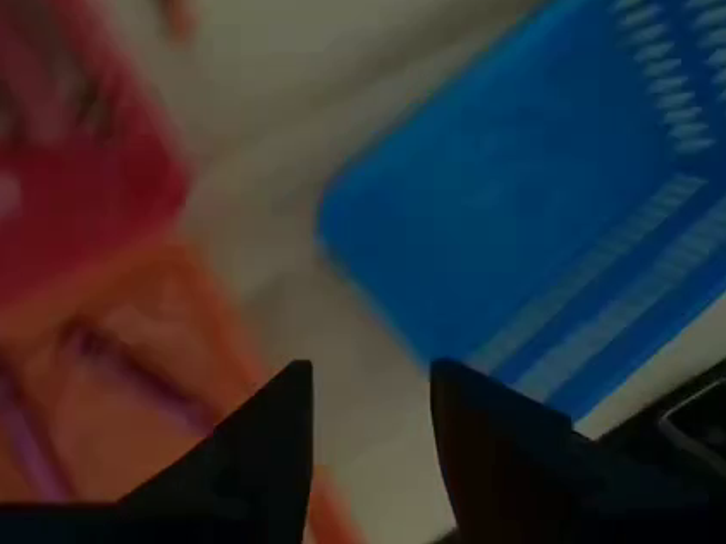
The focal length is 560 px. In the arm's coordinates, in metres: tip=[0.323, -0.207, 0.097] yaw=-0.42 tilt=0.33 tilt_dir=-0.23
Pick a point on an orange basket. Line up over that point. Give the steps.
Orange basket: pixel (100, 398)
Going straight down, the gripper lands at: (266, 261)
Error right in the picture ~ -0.061 m
Error up in the picture ~ -0.045 m
Picture right, in the arm's axes = (cos(yaw), sin(yaw)) = (cos(-0.42), sin(-0.42)) = (0.913, -0.408)
Picture up, in the arm's axes = (-sin(yaw), cos(yaw)) = (0.408, 0.913)
Move = error right * picture right + error up * picture up = -0.061 * (0.913, -0.408) + (-0.045) * (0.408, 0.913) = (-0.074, -0.016) m
Target = tip + move = (0.323, -0.207) + (-0.074, -0.016) = (0.249, -0.223) m
Length of the move = sqrt((-0.074)**2 + (-0.016)**2) = 0.076 m
Lined up to begin with (within 0.02 m)? 0.076 >= 0.02, so no
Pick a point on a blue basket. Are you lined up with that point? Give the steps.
Blue basket: pixel (597, 174)
Going straight down, the gripper lands at: (266, 261)
Error right in the picture ~ 0.135 m
Error up in the picture ~ 0.028 m
Picture right, in the arm's axes = (cos(yaw), sin(yaw)) = (cos(-0.42), sin(-0.42)) = (0.913, -0.408)
Picture up, in the arm's axes = (-sin(yaw), cos(yaw)) = (0.408, 0.913)
Move = error right * picture right + error up * picture up = 0.135 * (0.913, -0.408) + 0.028 * (0.408, 0.913) = (0.135, -0.030) m
Target = tip + move = (0.323, -0.207) + (0.135, -0.030) = (0.458, -0.237) m
Length of the move = sqrt(0.135**2 + (-0.030)**2) = 0.138 m
Lined up (within 0.02 m)? 0.138 >= 0.02, so no
